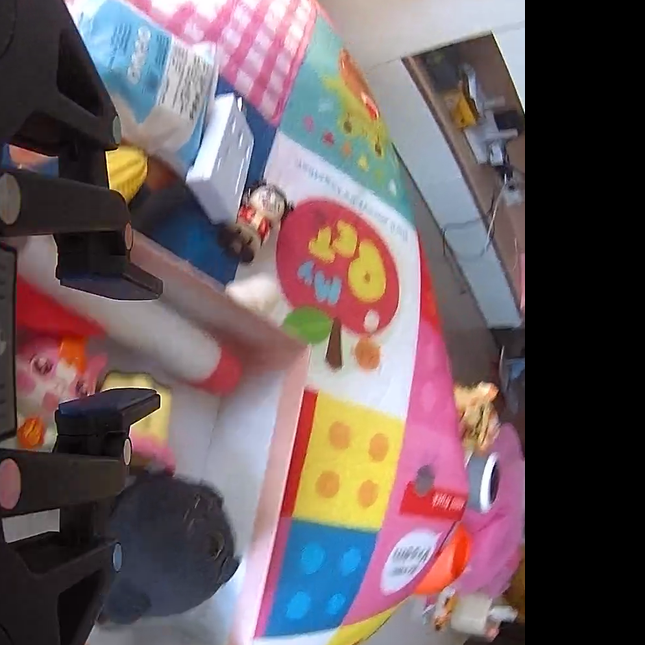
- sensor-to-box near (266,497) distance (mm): 264
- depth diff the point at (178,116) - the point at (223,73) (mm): -83
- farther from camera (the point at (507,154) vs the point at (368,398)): point at (507,154)
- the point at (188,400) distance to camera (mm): 296
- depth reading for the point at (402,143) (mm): 1725
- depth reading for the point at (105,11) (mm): 221
